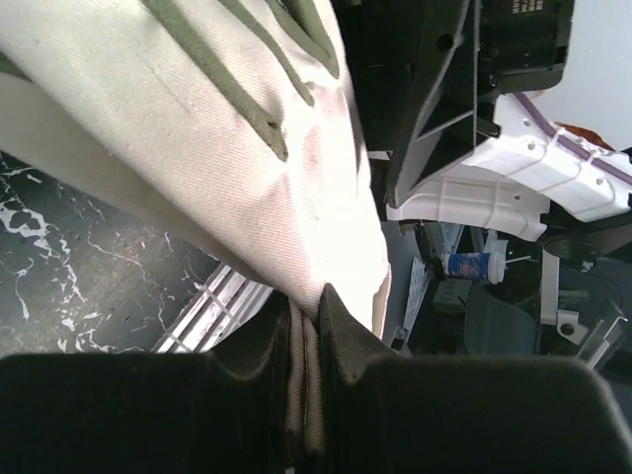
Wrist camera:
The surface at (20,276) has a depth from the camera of 31.4 centimetres.
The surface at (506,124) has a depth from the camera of 34.0 centimetres.
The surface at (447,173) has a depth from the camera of 49.8 centimetres.
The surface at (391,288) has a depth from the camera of 89.7 centimetres.
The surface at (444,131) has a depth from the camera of 22.5 centimetres.
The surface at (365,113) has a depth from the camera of 24.7 centimetres.
